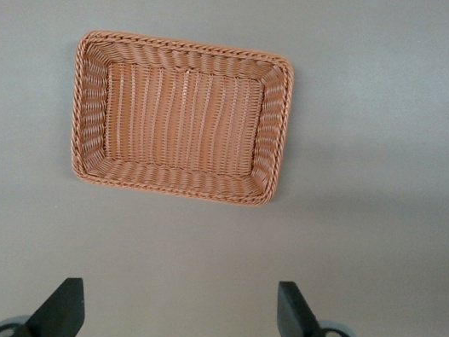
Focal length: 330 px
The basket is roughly 0.243 m across.
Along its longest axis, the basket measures 0.345 m.
